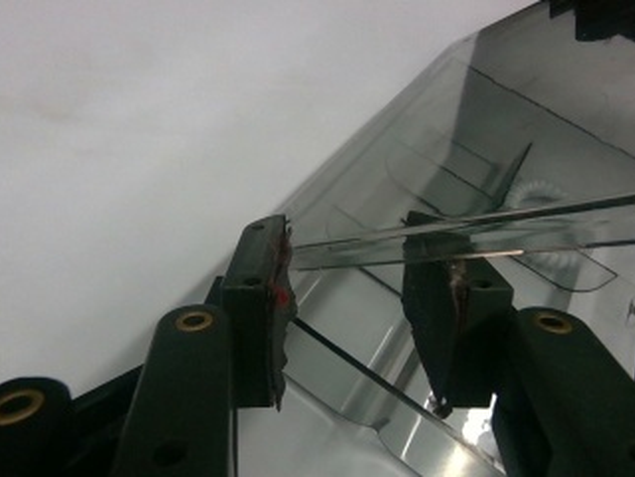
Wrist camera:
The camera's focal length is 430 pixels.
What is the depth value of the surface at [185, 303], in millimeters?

170 mm

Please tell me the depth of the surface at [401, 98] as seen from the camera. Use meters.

0.282 m

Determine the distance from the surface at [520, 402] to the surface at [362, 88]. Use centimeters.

24.8 cm

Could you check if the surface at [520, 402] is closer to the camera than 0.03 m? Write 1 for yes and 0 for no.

0

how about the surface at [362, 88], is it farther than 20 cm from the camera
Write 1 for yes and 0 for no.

1

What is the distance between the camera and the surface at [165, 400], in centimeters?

5.3 cm

